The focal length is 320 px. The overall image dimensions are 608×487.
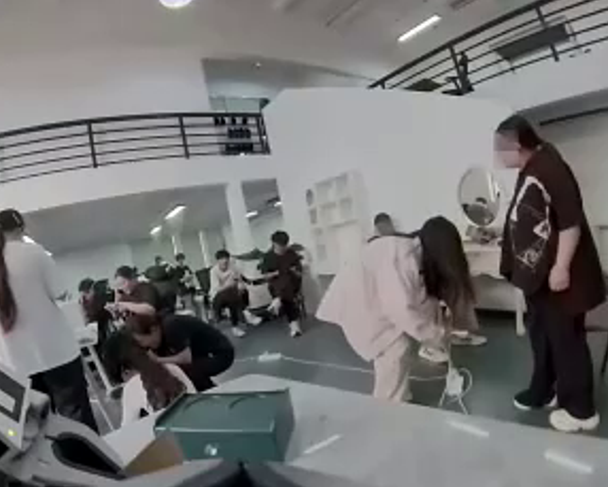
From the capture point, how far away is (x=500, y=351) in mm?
2400

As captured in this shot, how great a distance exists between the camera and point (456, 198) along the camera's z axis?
345.0 cm

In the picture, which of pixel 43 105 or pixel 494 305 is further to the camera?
pixel 43 105

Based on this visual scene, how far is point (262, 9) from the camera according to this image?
20.835ft

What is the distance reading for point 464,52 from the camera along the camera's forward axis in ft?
16.022

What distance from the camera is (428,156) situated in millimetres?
3648

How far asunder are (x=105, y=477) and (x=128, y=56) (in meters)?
6.366

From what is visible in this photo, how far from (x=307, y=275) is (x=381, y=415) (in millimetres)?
4365

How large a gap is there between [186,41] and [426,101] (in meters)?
4.468

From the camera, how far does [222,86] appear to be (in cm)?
667.0

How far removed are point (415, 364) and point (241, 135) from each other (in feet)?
16.856

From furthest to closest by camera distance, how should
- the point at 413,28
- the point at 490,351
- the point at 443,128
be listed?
the point at 413,28 → the point at 443,128 → the point at 490,351

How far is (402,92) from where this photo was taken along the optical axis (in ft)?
12.374

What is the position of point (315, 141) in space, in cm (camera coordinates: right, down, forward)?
(19.8, -156.0, 494.6)

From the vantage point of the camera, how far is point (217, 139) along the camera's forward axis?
18.680 feet

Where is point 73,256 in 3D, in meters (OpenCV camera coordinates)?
(-4.967, 0.120, 5.865)

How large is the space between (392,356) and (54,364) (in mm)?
1818

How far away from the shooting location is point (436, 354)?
249.1 cm

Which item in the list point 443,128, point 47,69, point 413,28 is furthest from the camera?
point 413,28

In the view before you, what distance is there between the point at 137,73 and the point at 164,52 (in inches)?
27.75

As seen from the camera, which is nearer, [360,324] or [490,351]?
[360,324]

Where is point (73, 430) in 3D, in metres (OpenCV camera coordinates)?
(-0.234, 0.188, 0.238)

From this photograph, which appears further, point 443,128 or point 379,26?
point 379,26
